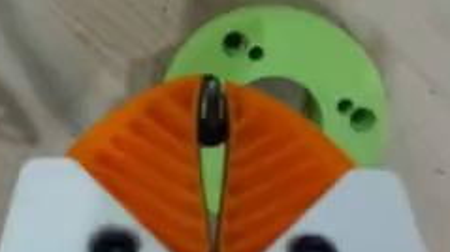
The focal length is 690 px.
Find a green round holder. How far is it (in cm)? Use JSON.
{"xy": [283, 64], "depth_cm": 26.2}
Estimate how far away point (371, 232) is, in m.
0.14
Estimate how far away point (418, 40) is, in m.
0.28
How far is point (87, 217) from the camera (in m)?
0.14
